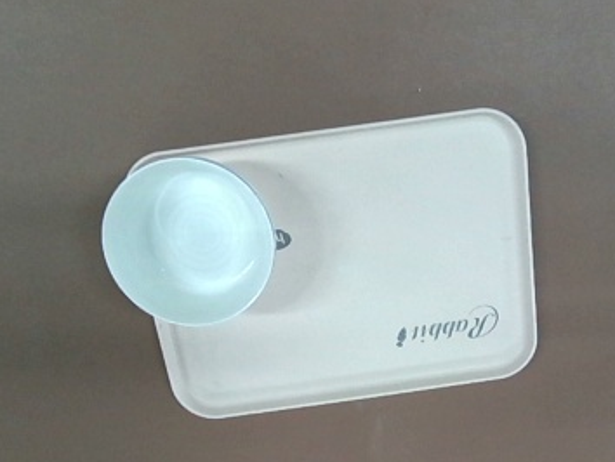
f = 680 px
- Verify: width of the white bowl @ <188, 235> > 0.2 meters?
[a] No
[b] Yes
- [a]
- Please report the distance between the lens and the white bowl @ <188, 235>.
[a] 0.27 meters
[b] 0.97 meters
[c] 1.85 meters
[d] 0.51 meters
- [d]
